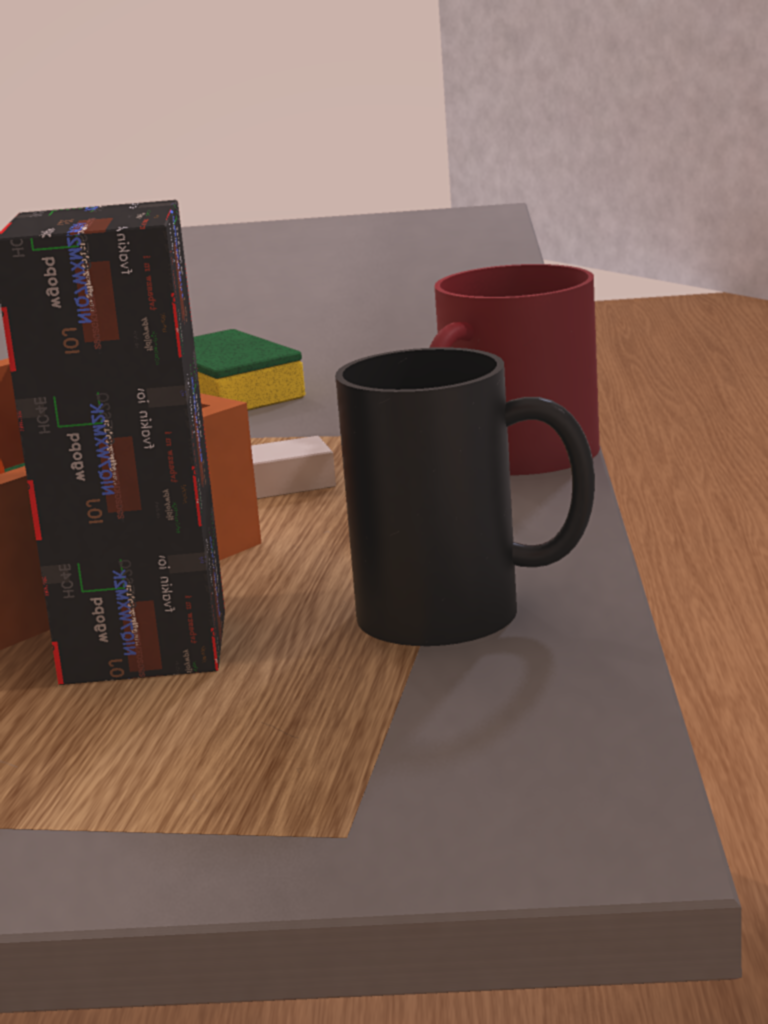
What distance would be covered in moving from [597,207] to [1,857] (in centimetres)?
533.5

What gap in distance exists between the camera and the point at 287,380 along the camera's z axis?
111.8 centimetres

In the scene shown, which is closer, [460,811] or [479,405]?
[460,811]

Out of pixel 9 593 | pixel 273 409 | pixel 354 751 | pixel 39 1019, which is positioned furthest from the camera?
pixel 39 1019

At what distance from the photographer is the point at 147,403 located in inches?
26.86

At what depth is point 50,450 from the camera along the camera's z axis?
0.687 metres

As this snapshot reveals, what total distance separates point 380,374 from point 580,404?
0.215 m

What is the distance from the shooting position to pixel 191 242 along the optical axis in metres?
1.731

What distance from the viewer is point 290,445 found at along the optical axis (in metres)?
0.956

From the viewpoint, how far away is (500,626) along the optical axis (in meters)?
0.741

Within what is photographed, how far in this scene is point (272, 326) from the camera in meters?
1.340

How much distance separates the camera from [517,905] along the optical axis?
1.760 ft

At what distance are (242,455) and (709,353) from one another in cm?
392.8

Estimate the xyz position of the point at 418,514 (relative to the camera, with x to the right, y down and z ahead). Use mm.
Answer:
(14, 1, 711)

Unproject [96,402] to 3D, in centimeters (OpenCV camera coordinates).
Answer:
(-11.5, -4.4, 68.1)

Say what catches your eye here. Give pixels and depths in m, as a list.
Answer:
- sponge [248, 369]: 1.101 m

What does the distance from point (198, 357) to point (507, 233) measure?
0.597 meters

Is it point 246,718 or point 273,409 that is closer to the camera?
point 246,718
